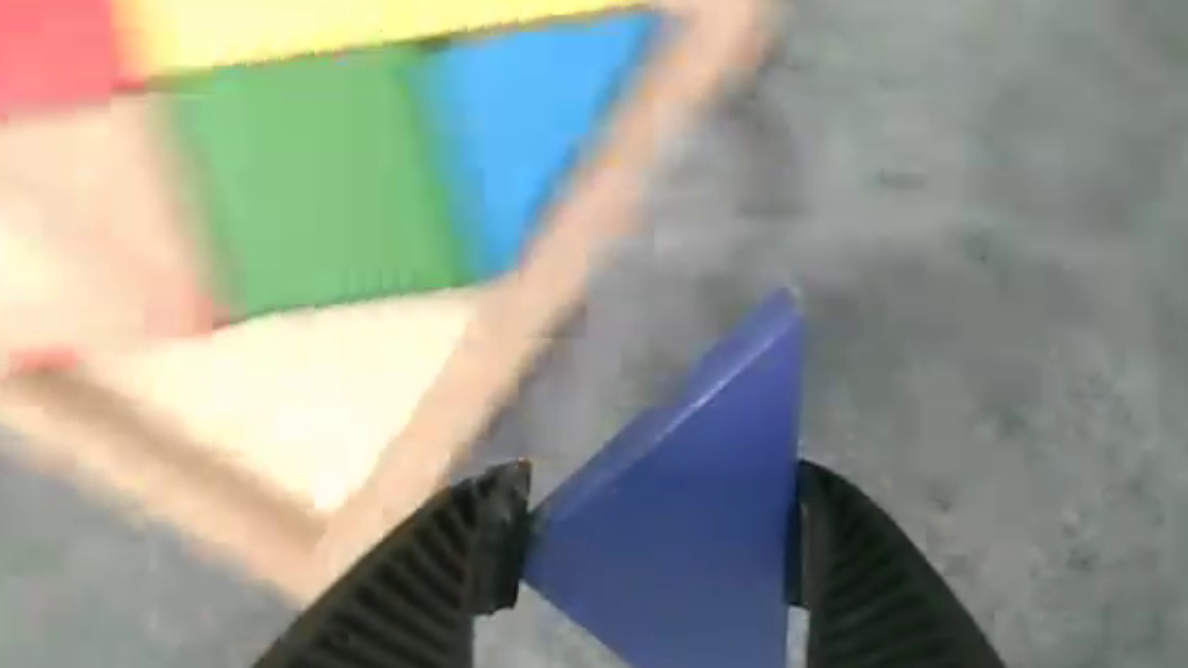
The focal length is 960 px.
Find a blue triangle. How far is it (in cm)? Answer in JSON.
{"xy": [515, 98], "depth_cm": 13.6}
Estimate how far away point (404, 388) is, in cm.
15.2
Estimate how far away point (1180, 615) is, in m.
0.178
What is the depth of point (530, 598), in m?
0.167
